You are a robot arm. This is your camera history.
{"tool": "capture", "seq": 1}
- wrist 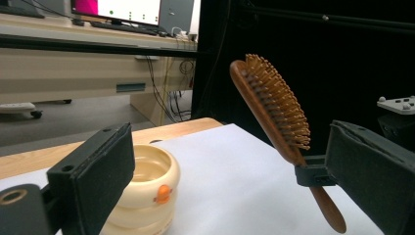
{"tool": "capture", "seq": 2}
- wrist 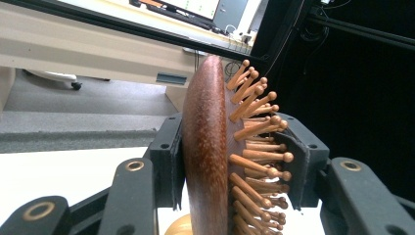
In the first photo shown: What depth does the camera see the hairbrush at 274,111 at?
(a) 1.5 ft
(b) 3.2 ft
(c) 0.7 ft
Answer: (c)
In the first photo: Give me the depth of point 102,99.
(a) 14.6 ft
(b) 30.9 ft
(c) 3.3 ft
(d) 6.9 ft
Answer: (d)
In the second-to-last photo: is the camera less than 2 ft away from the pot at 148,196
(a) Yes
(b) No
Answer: (a)
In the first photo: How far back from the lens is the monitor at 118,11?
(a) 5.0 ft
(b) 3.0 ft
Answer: (a)
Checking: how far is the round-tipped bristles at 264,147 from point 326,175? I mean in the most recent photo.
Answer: 0.1 ft
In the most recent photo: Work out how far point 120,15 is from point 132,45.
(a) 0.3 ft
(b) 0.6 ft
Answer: (b)
